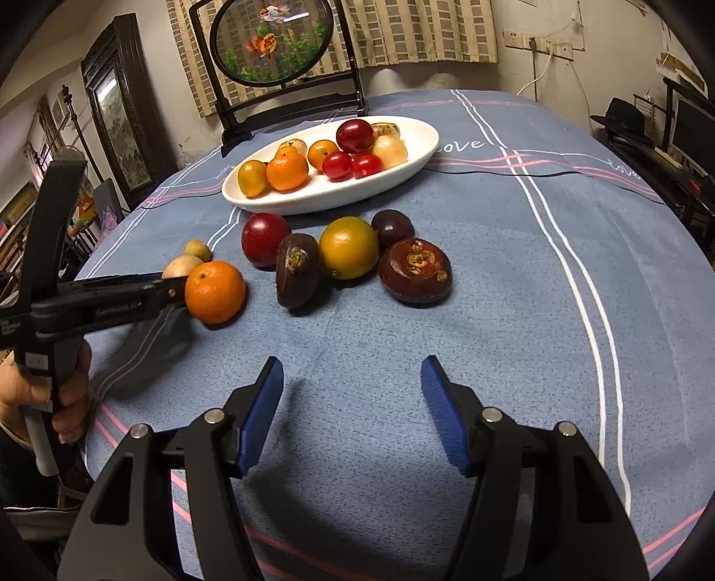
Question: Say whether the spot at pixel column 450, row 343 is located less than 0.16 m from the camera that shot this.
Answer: Yes

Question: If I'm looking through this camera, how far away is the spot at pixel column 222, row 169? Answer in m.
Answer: 0.428 m

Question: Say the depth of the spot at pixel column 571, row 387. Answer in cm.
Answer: 9.3 cm

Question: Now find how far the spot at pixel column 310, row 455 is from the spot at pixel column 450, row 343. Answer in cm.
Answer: 8.5 cm

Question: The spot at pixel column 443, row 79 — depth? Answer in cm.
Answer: 85.9 cm

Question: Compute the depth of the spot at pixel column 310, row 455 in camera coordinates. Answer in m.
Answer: 0.104 m

